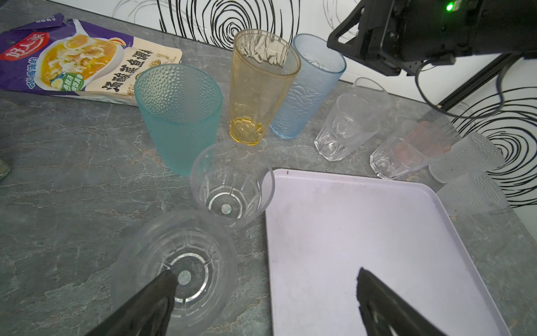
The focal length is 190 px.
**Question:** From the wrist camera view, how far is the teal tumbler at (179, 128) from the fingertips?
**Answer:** about 14.2 centimetres

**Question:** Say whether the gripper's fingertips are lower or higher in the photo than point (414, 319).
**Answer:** higher

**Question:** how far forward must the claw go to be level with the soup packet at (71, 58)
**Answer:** about 25.3 centimetres

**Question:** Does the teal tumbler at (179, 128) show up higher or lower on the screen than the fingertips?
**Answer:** higher

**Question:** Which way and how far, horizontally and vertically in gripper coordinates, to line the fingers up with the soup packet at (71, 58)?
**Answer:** left 28.7 centimetres; up 10.0 centimetres

